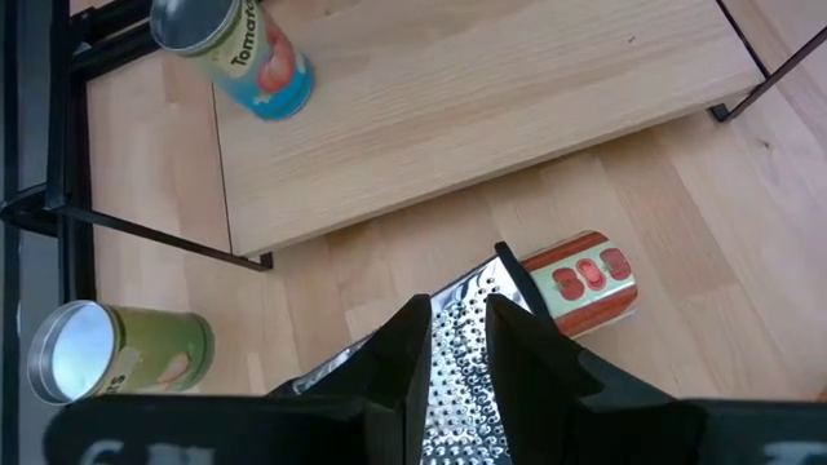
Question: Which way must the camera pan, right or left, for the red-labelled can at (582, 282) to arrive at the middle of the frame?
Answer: Right

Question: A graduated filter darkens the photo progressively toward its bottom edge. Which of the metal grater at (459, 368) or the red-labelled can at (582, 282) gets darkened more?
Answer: The metal grater

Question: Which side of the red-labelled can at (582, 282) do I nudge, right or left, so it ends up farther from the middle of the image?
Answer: Left

